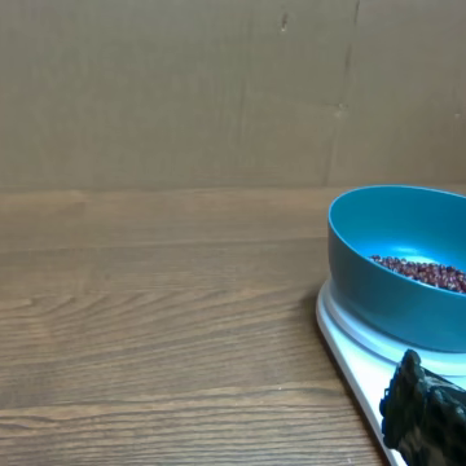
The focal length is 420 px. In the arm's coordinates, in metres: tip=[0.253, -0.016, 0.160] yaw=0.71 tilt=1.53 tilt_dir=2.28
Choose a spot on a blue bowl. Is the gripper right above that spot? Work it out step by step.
Blue bowl: at (408, 221)
Where the gripper would land: below the image
Offset right in the image ≈ 0.203 m
Offset up in the image ≈ 0.282 m
Image right, in the arm's axes = (cos(yaw), sin(yaw)) = (cos(0.71), sin(0.71)) = (0.758, 0.652)
Image up, in the arm's axes = (-sin(yaw), cos(yaw)) = (-0.652, 0.758)
Move = offset right · image right + offset up · image up = 0.203 · (0.758, 0.652) + 0.282 · (-0.652, 0.758) = (-0.030, 0.346) m
New position = tip + move = (0.253, -0.016) + (-0.030, 0.346) = (0.223, 0.330) m
Length of the move = √((-0.030)² + 0.346²) = 0.347 m
Lined up (within 0.02 m)? 0.347 ≥ 0.02, so no
